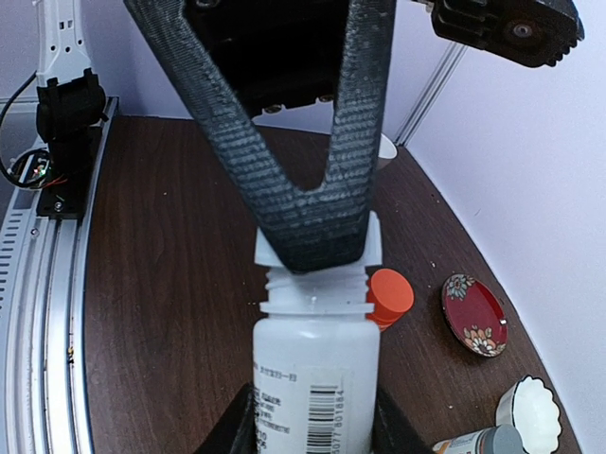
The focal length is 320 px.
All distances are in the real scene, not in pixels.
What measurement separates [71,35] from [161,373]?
378 millimetres

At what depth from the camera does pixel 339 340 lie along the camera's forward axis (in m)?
0.067

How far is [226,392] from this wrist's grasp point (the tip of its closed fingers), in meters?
0.238

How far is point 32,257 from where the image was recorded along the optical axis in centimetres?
27.7

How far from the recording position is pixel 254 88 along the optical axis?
0.316ft

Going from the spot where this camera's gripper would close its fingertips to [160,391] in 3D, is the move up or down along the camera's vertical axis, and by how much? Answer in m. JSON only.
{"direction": "down", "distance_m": 0.106}

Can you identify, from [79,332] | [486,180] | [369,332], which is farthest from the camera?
[486,180]

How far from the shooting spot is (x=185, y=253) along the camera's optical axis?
373 mm

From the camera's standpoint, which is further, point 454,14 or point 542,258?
point 542,258

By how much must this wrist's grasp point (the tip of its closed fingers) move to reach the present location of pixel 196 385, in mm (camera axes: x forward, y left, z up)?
(185, 111, -104)

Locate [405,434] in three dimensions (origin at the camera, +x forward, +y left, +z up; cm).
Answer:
(6.1, -2.3, -4.9)

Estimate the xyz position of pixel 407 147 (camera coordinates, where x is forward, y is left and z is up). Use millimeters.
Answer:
(857, -281, 219)

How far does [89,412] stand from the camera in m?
0.214

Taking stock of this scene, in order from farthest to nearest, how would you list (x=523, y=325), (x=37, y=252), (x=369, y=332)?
(x=523, y=325) > (x=37, y=252) > (x=369, y=332)

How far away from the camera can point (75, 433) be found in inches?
7.64

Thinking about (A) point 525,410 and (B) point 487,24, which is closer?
(B) point 487,24

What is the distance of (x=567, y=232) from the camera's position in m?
0.473

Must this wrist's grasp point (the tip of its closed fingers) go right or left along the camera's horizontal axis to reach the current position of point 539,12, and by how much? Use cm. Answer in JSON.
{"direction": "right", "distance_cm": 7.5}

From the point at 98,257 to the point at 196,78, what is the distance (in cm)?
35.2

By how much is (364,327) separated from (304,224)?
0.029 m

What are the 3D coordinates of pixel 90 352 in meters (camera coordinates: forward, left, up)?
(0.251, 0.216, -0.127)

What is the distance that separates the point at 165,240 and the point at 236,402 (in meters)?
0.337

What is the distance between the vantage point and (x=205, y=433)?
0.248 m

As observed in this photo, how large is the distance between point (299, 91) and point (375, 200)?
1.676ft

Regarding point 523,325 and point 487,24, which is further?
point 523,325

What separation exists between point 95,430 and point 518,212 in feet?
2.499

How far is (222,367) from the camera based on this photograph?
0.300m
